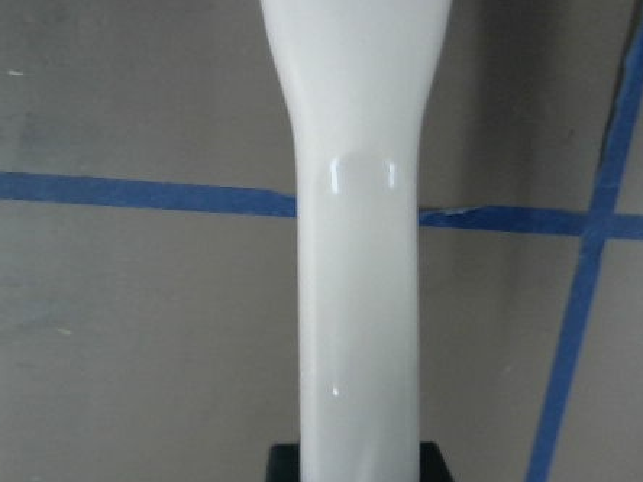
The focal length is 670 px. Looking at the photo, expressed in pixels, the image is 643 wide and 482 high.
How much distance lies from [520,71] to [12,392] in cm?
22.5

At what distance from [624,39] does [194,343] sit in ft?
0.617

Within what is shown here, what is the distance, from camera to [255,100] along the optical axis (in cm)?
22.9

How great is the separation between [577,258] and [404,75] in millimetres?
156

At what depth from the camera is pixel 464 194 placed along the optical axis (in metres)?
0.246

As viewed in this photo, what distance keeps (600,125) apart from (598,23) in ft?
0.114

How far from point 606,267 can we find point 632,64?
0.076m

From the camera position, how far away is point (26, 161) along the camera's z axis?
0.230 meters

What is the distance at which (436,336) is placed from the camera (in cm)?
26.6

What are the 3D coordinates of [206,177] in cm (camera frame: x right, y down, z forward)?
(-4.1, -2.2, 23.6)

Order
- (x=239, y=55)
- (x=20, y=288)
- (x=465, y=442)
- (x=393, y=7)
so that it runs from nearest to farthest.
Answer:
(x=393, y=7) → (x=239, y=55) → (x=20, y=288) → (x=465, y=442)

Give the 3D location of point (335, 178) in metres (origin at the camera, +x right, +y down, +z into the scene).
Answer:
(0.003, -0.012, 0.130)

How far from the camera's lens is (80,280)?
0.246 m

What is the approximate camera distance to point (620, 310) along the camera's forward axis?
26.8cm

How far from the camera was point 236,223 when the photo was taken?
243mm

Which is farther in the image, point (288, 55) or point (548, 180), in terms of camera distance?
point (548, 180)

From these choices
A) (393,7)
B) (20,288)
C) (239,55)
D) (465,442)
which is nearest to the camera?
(393,7)

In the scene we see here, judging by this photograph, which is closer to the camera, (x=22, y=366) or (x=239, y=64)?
(x=239, y=64)

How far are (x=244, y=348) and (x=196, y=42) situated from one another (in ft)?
0.377

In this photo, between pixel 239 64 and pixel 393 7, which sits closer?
pixel 393 7

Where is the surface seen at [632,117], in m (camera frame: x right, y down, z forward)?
(0.109, -0.043, 0.240)

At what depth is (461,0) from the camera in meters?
0.223

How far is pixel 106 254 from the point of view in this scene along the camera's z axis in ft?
0.799
